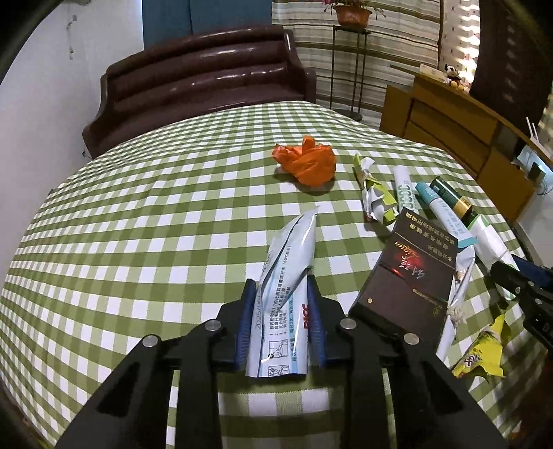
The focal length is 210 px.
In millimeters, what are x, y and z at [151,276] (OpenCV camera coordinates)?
(-97, 33, 136)

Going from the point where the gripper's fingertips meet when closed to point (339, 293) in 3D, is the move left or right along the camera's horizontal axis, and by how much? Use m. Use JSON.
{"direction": "right", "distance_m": 0.038}

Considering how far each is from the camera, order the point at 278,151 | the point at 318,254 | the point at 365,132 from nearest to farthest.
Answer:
the point at 318,254 → the point at 278,151 → the point at 365,132

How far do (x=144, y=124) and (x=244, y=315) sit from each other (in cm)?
165.2

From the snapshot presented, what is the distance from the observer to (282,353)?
87mm

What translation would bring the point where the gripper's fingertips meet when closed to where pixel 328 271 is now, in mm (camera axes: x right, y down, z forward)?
(33, -8, 8)

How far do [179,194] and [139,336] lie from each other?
0.140 meters

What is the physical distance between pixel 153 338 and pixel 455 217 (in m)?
0.220

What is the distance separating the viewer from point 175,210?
7.12 inches

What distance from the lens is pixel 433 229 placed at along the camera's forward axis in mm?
127

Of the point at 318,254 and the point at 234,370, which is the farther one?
the point at 318,254

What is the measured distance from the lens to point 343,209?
176 millimetres

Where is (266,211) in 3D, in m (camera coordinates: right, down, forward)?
(-0.011, -0.018, 0.176)

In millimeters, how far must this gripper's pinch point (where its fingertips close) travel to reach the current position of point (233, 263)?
37

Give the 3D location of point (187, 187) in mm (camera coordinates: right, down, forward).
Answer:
(-96, -47, 203)

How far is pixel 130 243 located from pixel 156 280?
55mm

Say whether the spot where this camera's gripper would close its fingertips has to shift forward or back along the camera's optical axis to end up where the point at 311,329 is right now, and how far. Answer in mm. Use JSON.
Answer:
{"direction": "back", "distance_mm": 43}

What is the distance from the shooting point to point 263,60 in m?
1.452

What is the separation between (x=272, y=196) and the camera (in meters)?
0.188

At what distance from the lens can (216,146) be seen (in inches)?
10.39

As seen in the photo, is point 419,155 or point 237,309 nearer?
point 237,309

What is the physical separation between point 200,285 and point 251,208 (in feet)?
0.257

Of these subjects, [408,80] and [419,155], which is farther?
[408,80]

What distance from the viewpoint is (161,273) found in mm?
139

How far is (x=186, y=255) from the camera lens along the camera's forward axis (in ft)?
0.488

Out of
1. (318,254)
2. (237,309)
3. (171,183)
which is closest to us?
(237,309)

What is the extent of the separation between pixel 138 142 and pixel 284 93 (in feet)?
4.450
